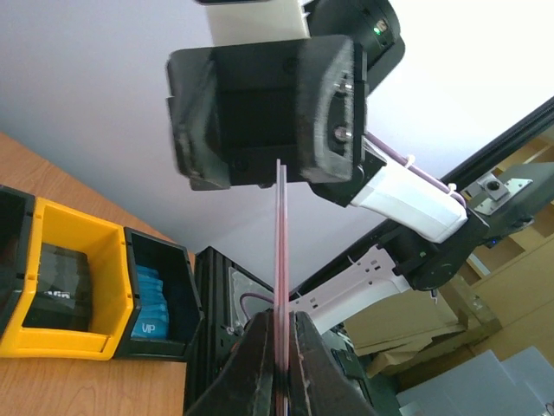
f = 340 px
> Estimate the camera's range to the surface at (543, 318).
290.6 cm
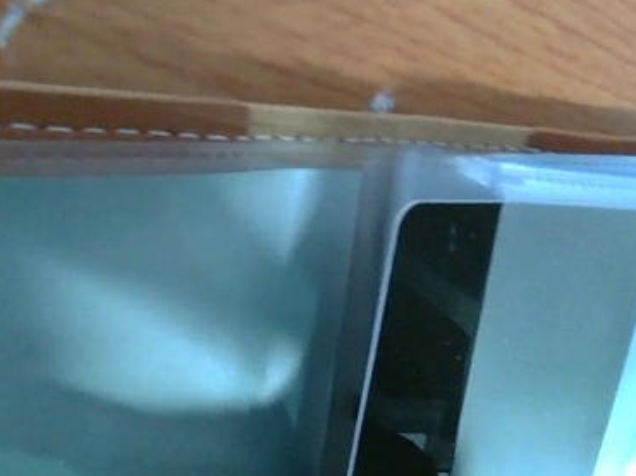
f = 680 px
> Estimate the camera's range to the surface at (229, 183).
7.8 cm
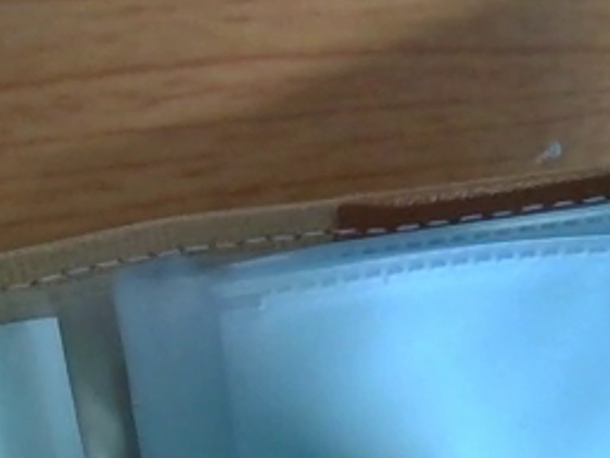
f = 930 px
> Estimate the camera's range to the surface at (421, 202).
11.0 cm
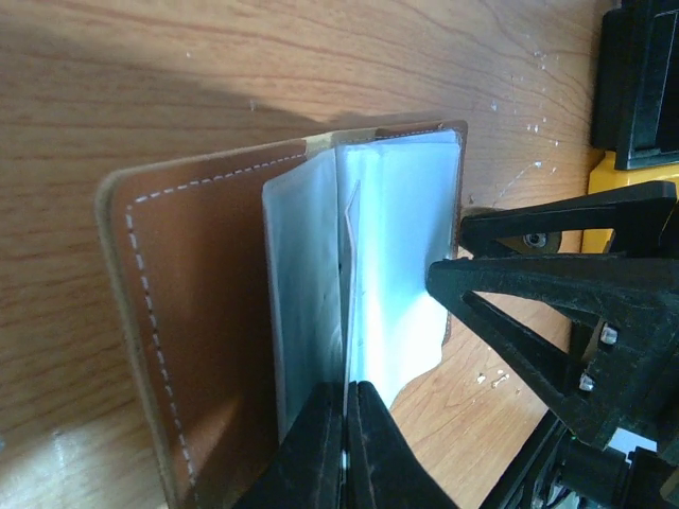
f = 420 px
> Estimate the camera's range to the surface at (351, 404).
8.2 cm
